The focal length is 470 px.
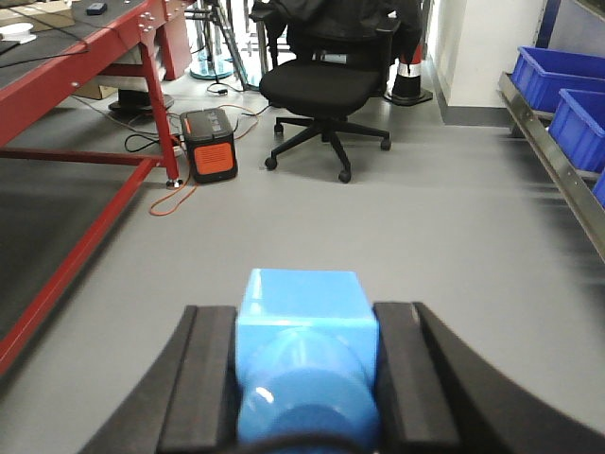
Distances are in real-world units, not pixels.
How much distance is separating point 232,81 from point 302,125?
956 millimetres

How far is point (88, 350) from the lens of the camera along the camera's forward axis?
146.4 cm

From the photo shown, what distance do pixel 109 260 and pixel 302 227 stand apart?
0.745 m

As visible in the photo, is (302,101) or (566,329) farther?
(302,101)

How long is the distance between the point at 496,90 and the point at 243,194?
1.394m

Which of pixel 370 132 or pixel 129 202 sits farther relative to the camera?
pixel 370 132

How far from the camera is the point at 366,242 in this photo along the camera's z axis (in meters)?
1.816

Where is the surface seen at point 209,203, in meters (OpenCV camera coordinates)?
(-0.398, -0.031, 2.059)

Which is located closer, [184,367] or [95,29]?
[184,367]

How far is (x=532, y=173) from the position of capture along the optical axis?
2155 mm

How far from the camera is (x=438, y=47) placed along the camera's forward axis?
9.430 feet

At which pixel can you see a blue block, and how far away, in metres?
(302,293), 0.110 metres

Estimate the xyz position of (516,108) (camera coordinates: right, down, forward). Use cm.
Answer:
(92.1, -43.8, 202.8)

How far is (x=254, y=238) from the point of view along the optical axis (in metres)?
1.860

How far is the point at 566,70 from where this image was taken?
2075 mm

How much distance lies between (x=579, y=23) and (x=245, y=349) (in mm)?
2611

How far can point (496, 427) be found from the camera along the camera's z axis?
6.7 cm

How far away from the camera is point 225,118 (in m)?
2.194
